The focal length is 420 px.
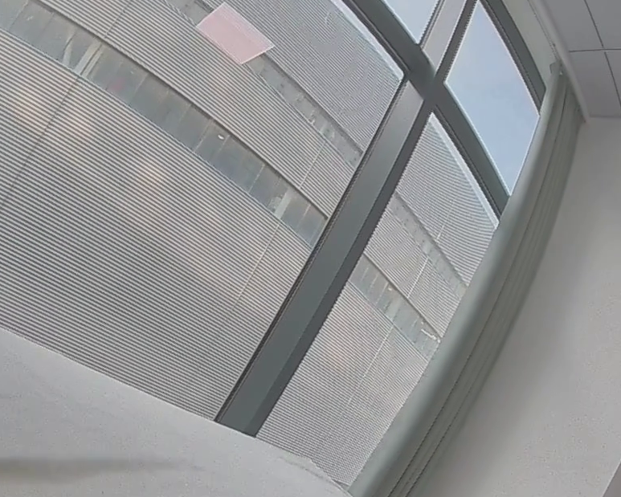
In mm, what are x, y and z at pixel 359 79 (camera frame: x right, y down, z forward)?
(213, -655, 1702)

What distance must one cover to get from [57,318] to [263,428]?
31.89 inches

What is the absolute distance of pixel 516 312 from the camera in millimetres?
2186

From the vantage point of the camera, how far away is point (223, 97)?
1.308m

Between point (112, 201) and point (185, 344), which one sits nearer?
point (112, 201)

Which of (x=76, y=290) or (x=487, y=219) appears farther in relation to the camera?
(x=487, y=219)

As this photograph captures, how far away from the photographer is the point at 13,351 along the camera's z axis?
2.224 ft

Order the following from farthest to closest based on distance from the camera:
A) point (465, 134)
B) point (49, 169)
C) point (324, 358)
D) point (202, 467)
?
1. point (465, 134)
2. point (324, 358)
3. point (49, 169)
4. point (202, 467)

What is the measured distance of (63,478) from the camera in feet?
1.187

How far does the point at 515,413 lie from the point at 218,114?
1.821 meters

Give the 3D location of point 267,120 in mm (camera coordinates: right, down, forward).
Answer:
(-125, -426, 1426)

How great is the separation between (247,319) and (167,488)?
3.082 feet

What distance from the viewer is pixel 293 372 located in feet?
4.692

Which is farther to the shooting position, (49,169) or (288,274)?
(288,274)

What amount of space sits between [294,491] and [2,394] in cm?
75.7

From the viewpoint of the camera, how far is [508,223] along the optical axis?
83.10 inches

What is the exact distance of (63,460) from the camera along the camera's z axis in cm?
40.2

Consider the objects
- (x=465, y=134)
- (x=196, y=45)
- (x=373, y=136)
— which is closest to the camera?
(x=196, y=45)

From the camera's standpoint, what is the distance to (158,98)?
1166 mm

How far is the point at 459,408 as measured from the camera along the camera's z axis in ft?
6.370

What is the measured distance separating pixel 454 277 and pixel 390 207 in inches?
22.15

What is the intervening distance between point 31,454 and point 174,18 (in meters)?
1.242

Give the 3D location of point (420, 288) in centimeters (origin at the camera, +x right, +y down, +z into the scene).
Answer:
(47.7, 15.8, 187.9)
